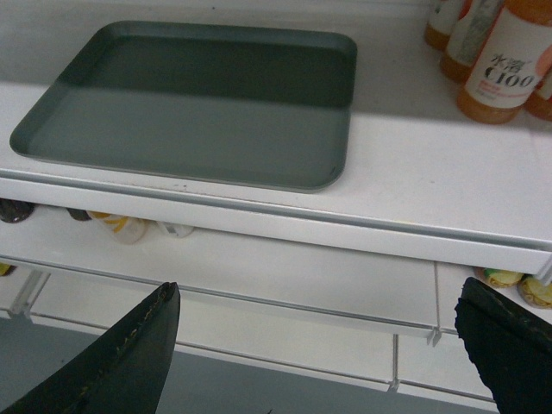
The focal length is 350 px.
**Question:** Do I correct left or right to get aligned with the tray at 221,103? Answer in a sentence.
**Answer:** The tray at 221,103 is positioned to the gripper's left.

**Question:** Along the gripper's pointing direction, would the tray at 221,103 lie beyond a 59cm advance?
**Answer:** No.

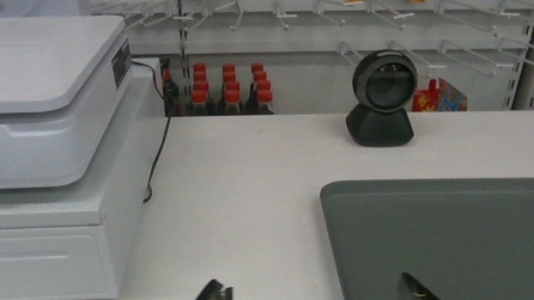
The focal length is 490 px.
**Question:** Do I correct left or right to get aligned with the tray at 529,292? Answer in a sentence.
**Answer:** The tray at 529,292 is positioned to the gripper's right.

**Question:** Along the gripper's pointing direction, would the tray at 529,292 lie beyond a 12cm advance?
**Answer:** Yes.

